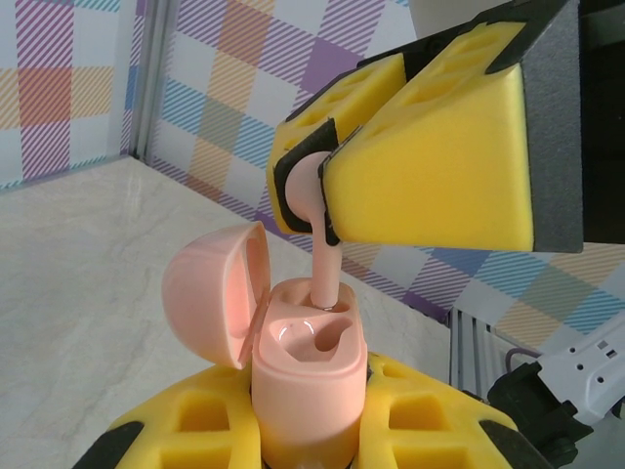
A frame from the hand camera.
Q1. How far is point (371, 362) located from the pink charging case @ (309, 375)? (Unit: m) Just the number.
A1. 0.028

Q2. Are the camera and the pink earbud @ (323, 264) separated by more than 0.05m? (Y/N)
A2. Y

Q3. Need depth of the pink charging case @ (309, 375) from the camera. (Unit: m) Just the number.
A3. 0.059

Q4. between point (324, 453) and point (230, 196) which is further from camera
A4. point (230, 196)

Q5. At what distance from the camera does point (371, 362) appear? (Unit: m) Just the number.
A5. 0.082

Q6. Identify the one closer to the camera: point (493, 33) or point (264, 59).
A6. point (493, 33)

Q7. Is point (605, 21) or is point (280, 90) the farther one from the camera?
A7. point (280, 90)

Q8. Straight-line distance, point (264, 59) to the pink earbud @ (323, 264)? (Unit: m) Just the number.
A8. 0.695

